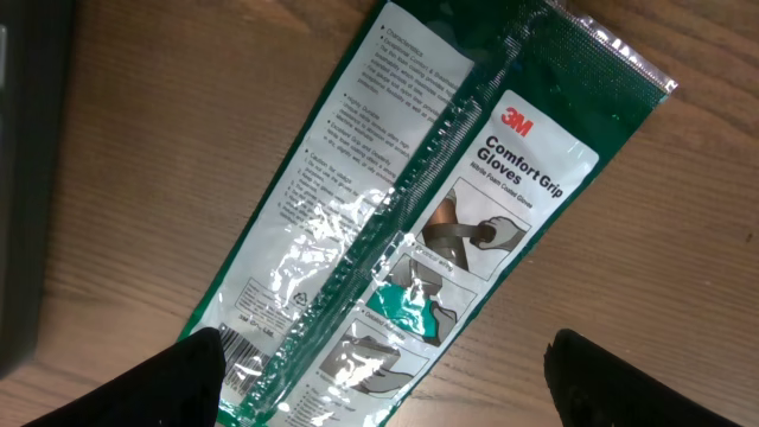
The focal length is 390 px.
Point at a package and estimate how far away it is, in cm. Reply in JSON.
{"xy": [489, 96], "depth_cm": 19.0}
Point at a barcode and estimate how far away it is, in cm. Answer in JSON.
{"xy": [246, 359], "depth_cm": 24.0}
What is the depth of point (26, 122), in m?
0.176
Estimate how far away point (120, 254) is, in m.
0.226
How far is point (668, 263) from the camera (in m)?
0.214
